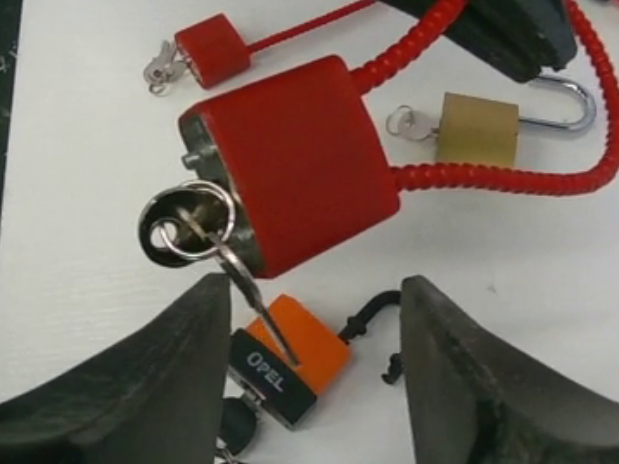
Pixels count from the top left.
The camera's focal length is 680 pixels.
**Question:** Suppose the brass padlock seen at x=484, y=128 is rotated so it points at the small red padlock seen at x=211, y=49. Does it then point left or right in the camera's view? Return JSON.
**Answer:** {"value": "left"}

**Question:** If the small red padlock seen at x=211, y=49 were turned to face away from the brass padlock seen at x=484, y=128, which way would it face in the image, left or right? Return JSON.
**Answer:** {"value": "left"}

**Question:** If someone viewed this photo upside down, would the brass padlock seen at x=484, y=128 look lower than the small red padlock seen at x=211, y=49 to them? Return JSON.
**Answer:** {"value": "no"}

